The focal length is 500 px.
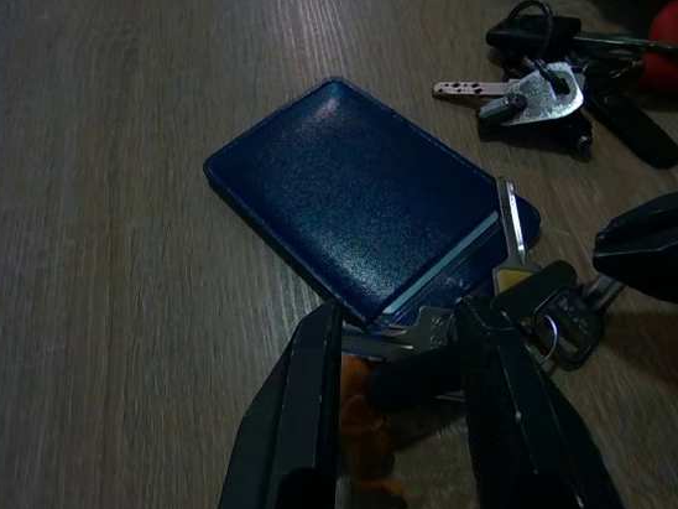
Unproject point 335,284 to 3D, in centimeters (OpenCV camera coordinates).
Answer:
(-0.1, 1.0, 16.2)

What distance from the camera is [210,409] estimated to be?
0.150 metres

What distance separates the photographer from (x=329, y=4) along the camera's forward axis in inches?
9.87

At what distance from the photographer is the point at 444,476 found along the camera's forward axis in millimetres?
133

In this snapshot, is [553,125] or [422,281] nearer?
[422,281]

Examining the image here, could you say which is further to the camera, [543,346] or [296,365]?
[543,346]

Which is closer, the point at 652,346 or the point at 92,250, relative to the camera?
the point at 652,346

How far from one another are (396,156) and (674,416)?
12.3 cm

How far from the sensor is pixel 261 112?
0.214m

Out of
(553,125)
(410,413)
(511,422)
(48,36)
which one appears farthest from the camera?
(48,36)

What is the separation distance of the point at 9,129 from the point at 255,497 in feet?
0.758

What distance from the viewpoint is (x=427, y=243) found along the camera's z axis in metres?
0.166

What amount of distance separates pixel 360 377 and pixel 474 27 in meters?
0.180

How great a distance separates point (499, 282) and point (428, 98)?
96 millimetres

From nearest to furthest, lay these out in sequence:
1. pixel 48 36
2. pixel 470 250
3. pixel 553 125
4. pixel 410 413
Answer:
pixel 410 413 → pixel 470 250 → pixel 553 125 → pixel 48 36

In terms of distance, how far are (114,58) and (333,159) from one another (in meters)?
0.136

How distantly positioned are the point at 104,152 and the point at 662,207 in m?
0.207

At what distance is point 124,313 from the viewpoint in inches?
6.70

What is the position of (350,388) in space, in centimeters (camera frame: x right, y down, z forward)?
(0.3, 3.7, 13.5)

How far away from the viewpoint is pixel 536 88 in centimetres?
18.7

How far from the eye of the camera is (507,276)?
153 millimetres

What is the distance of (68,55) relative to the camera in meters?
0.250

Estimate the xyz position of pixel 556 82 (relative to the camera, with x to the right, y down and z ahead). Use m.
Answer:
(0.083, -0.066, 0.183)
